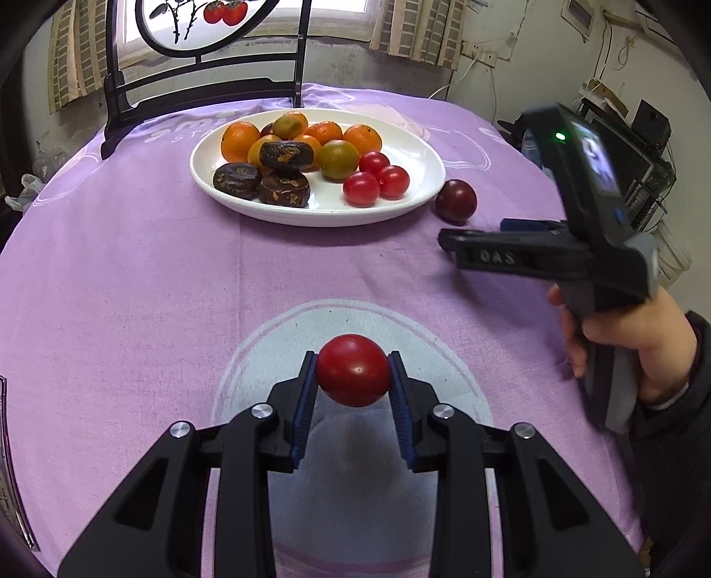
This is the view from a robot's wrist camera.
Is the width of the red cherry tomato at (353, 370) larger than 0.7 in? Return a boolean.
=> True
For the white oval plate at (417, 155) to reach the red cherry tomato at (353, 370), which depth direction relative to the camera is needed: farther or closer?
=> Closer.
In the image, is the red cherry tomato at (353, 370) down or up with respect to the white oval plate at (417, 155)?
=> Down.
